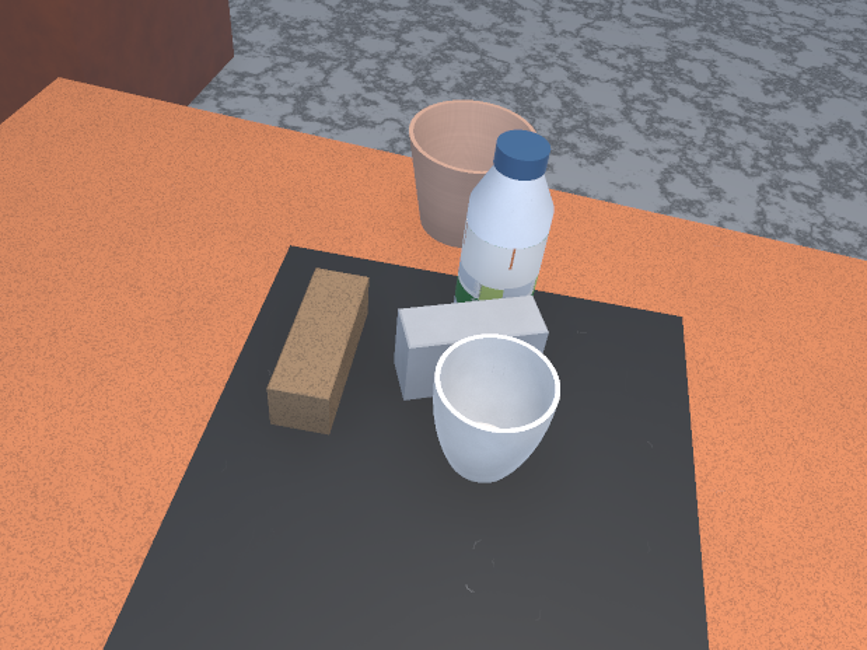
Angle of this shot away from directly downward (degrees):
44
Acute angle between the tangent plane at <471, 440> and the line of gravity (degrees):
3
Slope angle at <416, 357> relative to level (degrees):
90
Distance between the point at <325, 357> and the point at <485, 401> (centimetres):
9.4
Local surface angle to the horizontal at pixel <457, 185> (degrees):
80
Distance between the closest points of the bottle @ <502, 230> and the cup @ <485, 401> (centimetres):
5.4
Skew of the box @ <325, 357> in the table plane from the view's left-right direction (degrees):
81
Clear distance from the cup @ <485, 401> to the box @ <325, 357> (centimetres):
5.6
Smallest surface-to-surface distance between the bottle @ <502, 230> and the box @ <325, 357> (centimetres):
5.6
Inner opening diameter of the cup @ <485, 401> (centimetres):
5.9
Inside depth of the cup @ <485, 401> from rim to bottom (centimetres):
6.1
